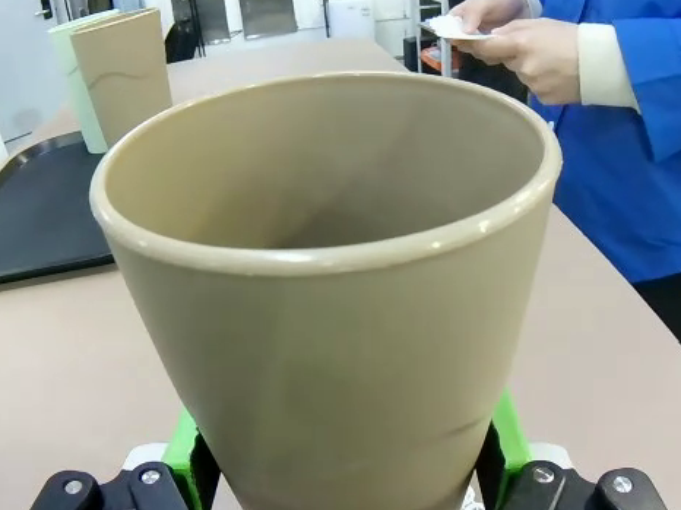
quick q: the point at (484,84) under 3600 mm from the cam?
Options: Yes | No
Yes
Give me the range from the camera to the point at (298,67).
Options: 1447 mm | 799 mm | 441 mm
799 mm
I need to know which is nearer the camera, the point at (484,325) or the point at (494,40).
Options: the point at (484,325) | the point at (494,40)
the point at (484,325)
